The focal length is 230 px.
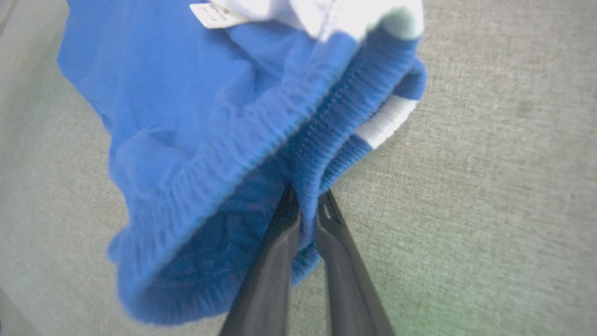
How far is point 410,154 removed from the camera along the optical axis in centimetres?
9.7

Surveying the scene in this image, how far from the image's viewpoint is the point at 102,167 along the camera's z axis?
15.6cm

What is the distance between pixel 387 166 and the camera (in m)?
0.10

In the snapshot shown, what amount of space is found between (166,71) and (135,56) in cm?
2.6

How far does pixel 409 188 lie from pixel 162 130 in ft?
0.39

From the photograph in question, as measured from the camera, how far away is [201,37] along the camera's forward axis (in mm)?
121

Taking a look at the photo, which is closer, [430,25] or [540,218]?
[540,218]

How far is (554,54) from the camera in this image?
87 mm

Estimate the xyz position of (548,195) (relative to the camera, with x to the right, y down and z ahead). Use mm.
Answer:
(91, 10, 80)

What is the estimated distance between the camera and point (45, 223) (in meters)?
0.17

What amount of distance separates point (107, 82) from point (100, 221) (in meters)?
0.09

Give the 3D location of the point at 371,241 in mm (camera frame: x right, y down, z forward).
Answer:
(31, 31, 97)

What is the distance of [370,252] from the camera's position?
3.80 inches

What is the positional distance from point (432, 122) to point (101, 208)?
7.95 inches

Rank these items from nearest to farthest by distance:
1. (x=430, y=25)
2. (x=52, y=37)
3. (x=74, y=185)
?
1. (x=430, y=25)
2. (x=74, y=185)
3. (x=52, y=37)

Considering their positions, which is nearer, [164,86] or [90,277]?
[164,86]

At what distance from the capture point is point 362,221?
99 mm

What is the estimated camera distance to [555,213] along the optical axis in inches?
3.11

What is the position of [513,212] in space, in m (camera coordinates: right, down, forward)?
(0.079, 0.017, 0.083)

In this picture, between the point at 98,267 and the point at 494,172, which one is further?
the point at 98,267

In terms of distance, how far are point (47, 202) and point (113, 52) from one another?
0.436 feet

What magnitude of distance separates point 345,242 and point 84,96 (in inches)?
7.64

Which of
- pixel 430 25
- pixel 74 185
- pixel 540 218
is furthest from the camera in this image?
pixel 74 185
